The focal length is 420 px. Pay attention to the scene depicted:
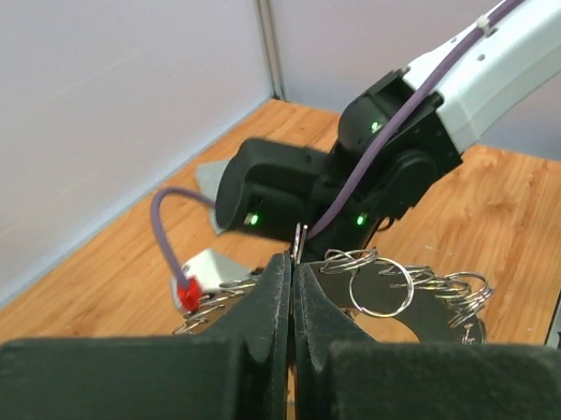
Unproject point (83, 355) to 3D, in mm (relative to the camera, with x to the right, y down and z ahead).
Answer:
(-16, 12, 34)

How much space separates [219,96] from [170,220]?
0.34m

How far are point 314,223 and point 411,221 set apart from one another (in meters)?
0.41

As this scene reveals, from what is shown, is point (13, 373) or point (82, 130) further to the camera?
point (82, 130)

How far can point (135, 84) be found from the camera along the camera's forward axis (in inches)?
30.70

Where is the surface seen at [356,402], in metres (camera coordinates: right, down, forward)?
(0.006, 0.015, 0.031)

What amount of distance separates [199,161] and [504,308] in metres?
0.64

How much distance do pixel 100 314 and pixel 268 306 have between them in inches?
24.20

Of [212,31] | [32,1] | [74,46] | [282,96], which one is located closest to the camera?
[32,1]

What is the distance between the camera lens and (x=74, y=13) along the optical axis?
2.163ft

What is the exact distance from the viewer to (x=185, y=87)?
87.2cm

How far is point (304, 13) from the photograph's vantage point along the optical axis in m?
0.92

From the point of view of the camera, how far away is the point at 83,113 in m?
0.72

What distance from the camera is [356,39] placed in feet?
2.91

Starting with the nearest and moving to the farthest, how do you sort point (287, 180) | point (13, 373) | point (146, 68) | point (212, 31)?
point (13, 373), point (287, 180), point (146, 68), point (212, 31)

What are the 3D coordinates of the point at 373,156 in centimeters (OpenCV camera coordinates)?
(6.3, -3.6, 28.4)

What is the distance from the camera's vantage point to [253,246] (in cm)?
68.7

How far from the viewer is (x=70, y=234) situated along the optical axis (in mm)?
763

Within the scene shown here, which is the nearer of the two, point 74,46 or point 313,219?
point 313,219

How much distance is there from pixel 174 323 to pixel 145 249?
0.17 metres

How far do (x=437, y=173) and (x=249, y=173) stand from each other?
13.6cm

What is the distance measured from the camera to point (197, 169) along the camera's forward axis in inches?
32.67
